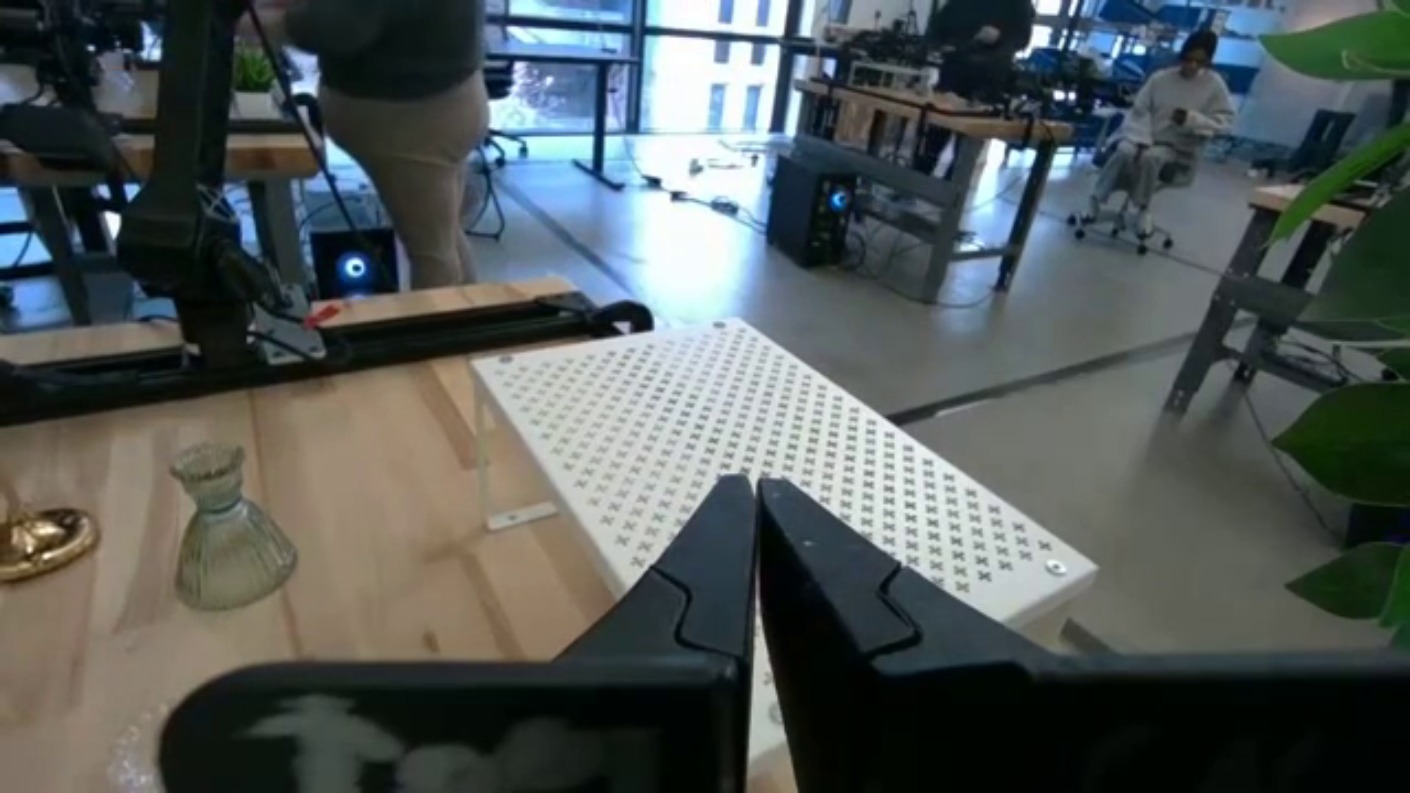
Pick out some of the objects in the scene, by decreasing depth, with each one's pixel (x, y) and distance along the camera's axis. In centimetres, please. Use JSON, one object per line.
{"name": "office chair", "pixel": [1173, 175], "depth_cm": 451.3}
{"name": "black desk", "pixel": [521, 51], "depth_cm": 424.0}
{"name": "black computer tower", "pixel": [811, 208], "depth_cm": 351.9}
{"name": "wooden workbench", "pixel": [899, 104], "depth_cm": 326.7}
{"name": "wooden workbench", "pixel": [1281, 302], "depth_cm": 235.6}
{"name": "black computer tower", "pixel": [346, 263], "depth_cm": 216.2}
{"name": "wooden workbench", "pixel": [371, 474], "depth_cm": 57.4}
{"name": "clear glass object", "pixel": [232, 553], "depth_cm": 44.8}
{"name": "white perforated metal shelf", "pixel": [631, 435], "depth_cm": 41.7}

